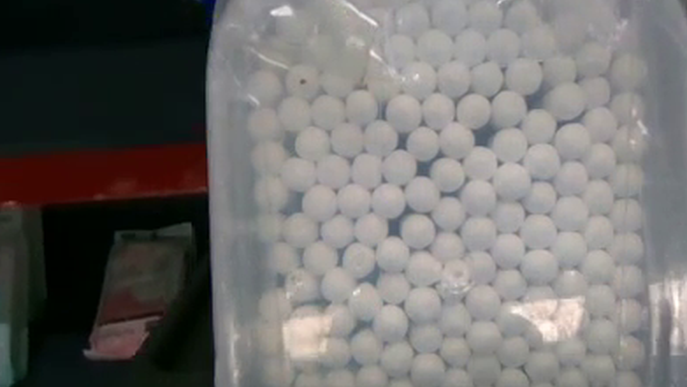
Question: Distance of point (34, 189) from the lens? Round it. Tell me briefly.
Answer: About 0.48 meters.

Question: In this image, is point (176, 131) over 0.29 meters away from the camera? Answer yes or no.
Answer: yes

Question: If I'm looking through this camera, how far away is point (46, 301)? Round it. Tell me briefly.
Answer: The depth is 0.88 meters.

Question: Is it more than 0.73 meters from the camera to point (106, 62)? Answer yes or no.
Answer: no

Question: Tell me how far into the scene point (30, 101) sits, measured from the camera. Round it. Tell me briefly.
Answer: Close to 0.51 meters.

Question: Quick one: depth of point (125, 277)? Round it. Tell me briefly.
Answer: It's about 0.85 meters away.

